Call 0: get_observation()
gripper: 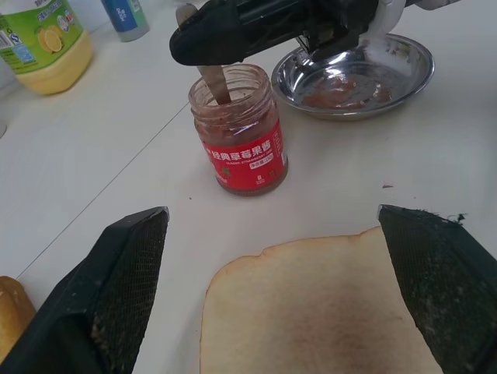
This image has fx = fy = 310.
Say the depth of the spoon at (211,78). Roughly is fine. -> 19 cm
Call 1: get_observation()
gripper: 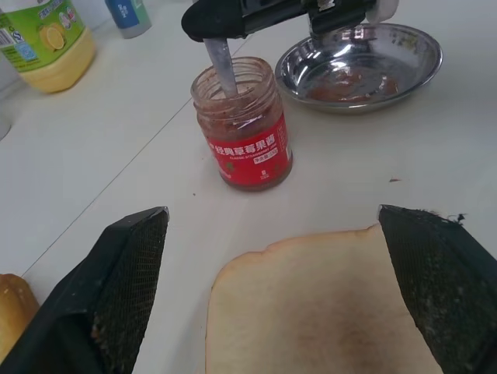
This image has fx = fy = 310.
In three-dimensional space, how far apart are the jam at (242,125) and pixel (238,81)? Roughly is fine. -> 3 cm
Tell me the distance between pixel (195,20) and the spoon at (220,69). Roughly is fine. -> 3 cm
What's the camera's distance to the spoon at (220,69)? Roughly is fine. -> 19 cm
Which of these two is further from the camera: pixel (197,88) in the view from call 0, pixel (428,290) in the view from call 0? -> pixel (197,88) in the view from call 0
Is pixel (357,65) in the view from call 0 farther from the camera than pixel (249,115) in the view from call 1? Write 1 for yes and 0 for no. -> 1
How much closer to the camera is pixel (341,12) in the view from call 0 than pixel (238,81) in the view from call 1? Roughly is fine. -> 5 cm
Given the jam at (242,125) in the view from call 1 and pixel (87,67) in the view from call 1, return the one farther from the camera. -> pixel (87,67) in the view from call 1
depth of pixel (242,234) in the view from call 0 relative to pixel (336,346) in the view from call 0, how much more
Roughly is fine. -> 7 cm
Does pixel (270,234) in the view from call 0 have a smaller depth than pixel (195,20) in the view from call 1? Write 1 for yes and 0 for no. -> 0
